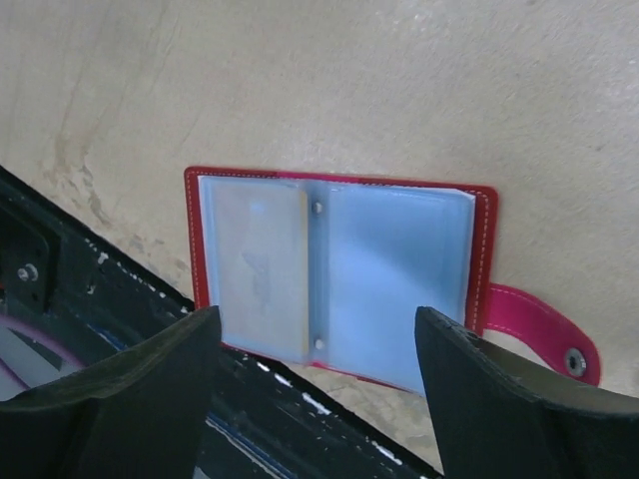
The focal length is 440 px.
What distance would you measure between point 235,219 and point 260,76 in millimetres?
70

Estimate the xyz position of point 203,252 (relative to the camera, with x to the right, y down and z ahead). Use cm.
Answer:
(-6.5, 0.8, 24.1)

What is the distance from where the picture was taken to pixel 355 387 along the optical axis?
229 millimetres

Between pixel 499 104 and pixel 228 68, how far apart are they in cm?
12.5

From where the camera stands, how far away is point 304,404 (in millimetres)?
244

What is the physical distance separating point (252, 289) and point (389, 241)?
3.15 inches

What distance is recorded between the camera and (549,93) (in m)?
0.154

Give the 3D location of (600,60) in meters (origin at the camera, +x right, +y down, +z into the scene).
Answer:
(0.095, -0.061, 0.145)

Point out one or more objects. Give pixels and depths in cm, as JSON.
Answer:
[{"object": "table", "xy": [540, 100], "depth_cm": 15.6}, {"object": "card holder", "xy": [391, 259], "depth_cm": 19.2}]

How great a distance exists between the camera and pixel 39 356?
1.149ft

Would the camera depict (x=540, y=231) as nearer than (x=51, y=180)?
Yes

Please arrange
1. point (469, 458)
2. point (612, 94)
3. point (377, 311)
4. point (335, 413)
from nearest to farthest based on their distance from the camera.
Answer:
point (469, 458), point (612, 94), point (377, 311), point (335, 413)

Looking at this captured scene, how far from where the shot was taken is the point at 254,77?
20.4 centimetres

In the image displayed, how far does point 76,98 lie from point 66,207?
7.5 cm

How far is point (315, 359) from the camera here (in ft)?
0.738

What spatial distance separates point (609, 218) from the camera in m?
0.157

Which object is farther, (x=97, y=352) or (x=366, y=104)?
(x=97, y=352)

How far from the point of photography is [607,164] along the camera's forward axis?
152 mm
